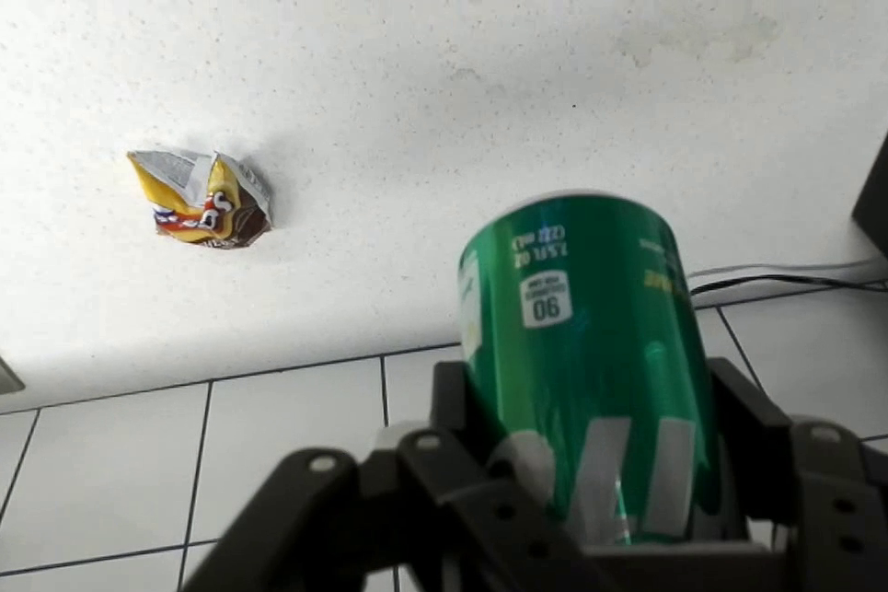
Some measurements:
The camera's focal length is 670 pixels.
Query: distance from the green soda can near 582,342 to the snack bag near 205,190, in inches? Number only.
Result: 18.2
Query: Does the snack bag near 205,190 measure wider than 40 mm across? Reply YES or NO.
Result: YES
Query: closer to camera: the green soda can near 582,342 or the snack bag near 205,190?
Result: green soda can
